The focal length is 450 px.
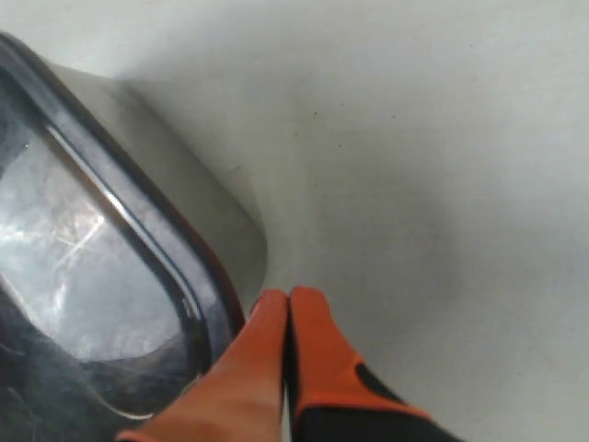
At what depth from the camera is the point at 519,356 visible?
16.1 centimetres

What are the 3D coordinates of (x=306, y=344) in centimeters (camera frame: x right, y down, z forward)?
(0.2, 2.8, 8.7)

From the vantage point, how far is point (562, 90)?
14.4 cm

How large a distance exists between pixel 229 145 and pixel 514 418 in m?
0.15

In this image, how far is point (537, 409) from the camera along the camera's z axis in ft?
0.53

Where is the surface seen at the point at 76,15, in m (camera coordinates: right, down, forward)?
(-0.099, -0.085, 0.209)

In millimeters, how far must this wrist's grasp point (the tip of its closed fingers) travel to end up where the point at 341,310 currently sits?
67

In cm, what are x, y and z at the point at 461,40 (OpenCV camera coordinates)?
(5.6, -5.4, 15.2)

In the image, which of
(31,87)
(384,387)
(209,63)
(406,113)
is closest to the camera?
(384,387)

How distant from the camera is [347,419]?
0.209ft

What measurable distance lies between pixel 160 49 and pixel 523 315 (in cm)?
17.6

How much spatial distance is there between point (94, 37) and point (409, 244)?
16.5 centimetres

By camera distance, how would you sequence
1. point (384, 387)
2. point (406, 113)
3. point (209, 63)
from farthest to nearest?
point (209, 63)
point (406, 113)
point (384, 387)

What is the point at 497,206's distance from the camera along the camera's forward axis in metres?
0.16

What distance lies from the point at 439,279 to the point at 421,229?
0.02 meters

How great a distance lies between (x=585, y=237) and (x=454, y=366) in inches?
2.54

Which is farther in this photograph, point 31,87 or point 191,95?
point 191,95

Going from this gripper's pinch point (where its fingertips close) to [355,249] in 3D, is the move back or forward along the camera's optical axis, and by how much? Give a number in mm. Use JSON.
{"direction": "forward", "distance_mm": 57}

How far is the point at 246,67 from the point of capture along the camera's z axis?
0.18 metres

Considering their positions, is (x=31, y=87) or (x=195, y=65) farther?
(x=195, y=65)

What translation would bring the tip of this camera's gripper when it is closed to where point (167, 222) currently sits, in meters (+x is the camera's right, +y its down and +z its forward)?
(-0.035, -0.026, 0.006)

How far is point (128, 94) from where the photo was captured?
20.3 cm

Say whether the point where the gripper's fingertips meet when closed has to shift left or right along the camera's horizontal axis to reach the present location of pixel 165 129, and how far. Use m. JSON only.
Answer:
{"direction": "left", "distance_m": 0.055}

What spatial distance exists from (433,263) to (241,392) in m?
0.11

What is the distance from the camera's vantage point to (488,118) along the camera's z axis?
15.3 centimetres

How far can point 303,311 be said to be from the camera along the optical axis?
10.0 centimetres

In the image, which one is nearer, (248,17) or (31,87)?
(31,87)
